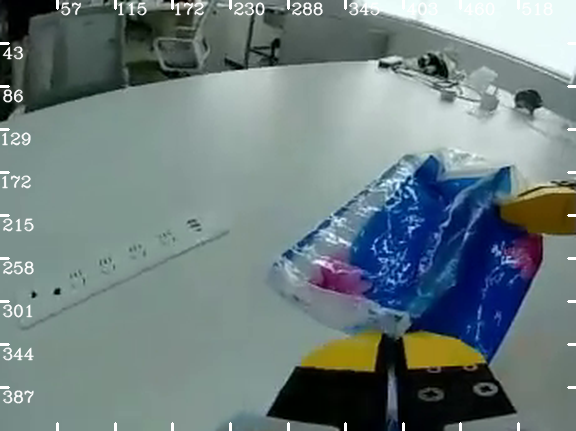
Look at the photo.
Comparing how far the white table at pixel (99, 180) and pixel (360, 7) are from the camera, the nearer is the white table at pixel (99, 180).
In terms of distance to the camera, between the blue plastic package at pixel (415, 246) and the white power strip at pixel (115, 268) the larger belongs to the white power strip.
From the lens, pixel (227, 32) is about 3.474 metres away.
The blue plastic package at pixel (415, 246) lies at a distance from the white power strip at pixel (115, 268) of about 0.334 metres.
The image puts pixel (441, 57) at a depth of 1.359 metres.
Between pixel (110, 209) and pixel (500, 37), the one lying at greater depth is pixel (500, 37).
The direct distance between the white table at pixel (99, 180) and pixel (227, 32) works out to 3.571 metres.
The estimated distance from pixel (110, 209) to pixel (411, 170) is 0.405 metres.
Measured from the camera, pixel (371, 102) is 0.909 metres away.
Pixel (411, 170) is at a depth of 0.194 metres.
